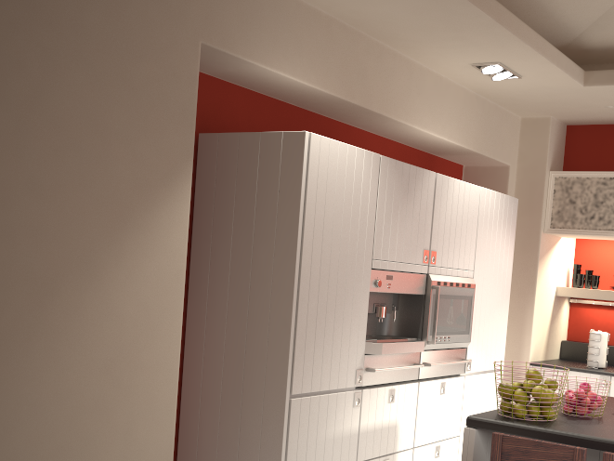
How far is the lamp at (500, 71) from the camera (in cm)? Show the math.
Opposite edges: (474, 66), (519, 77)
Physical span ≈ 30.3 cm
Span in pixels = sqrt((519 - 474)^2 + (77 - 66)^2) = 46 px
Focal length ≈ 820 px
Depth = focal length * physical span / span in pixels = 820 * 30.3 / 46 = 540.1 cm
